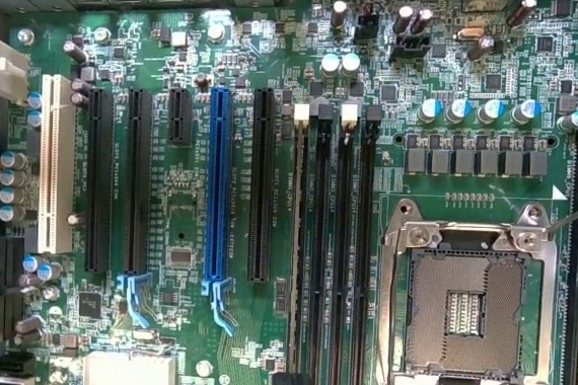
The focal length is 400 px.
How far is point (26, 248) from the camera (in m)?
0.203
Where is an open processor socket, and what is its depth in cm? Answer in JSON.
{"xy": [463, 302], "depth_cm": 18.3}
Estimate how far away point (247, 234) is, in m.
0.194
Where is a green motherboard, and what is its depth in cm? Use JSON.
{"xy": [181, 220], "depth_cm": 19.9}
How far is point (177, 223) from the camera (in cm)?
19.9
